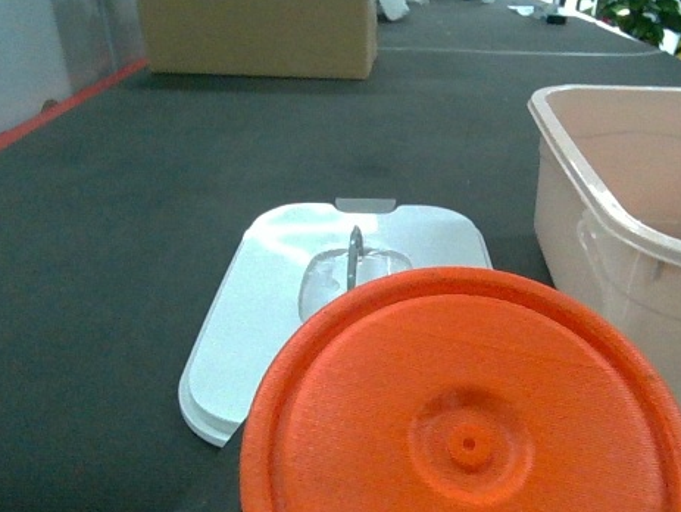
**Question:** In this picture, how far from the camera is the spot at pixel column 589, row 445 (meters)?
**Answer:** ~0.063 m

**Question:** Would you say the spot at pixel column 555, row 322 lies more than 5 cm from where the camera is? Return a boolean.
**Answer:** true

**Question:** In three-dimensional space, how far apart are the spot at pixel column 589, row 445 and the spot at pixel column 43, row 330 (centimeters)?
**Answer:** ~49.9 cm

